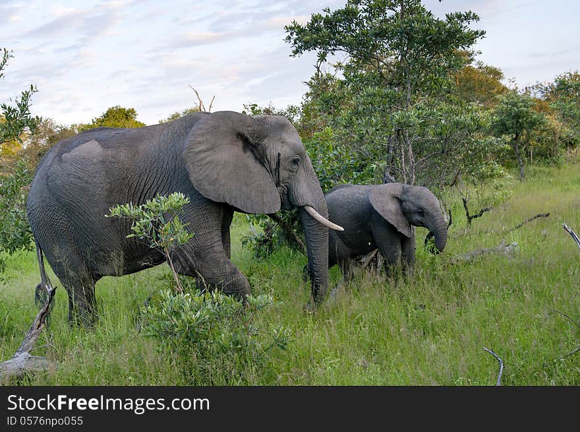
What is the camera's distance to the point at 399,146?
334 inches

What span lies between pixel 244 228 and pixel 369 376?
9.47 m

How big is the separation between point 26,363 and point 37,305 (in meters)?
2.20

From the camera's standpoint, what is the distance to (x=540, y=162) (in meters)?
20.4

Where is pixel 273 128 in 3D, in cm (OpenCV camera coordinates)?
(-18, -91, 591)

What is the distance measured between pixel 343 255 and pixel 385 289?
89cm

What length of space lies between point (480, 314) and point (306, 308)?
176 centimetres

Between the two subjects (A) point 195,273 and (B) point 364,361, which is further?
(A) point 195,273

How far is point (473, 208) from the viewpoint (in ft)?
40.6

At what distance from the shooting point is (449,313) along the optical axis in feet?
18.5

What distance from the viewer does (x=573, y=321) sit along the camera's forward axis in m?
4.90

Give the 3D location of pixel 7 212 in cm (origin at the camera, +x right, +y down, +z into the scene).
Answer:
(-328, -5, 656)

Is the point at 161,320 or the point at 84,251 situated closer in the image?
the point at 161,320

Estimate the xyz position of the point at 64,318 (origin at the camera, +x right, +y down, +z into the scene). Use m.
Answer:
(-2.71, 1.23, 6.78)

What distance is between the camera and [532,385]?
434 centimetres

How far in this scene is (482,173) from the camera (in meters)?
11.6

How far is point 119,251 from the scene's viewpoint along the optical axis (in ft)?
19.9

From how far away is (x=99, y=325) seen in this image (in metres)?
6.05

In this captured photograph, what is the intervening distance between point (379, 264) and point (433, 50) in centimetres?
335

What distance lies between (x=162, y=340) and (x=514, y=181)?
15.3 m
